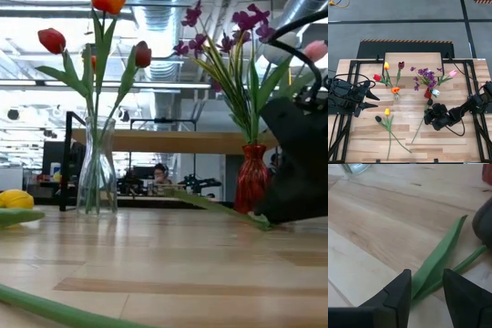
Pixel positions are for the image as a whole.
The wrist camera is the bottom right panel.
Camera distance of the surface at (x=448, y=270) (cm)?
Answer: Its depth is about 10cm.
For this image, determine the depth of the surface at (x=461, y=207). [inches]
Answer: It's roughly 6in from the lens.
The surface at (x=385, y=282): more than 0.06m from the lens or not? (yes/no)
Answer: yes
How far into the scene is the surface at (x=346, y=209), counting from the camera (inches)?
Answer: 8in.
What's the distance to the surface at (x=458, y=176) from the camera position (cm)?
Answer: It's roughly 16cm from the lens.
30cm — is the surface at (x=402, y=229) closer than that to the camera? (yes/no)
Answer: yes
